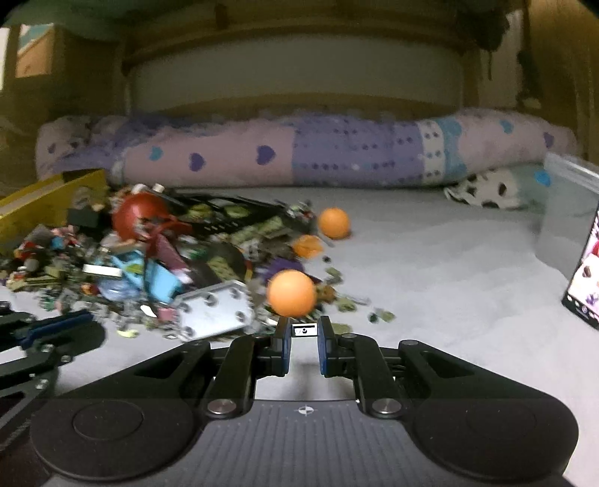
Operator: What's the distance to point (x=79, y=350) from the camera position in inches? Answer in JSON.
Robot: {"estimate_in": 4.8}
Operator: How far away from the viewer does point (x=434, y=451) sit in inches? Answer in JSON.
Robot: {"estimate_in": 1.5}
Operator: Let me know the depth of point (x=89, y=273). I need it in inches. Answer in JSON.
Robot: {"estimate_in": 9.8}
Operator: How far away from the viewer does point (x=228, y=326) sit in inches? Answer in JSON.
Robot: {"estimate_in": 8.6}
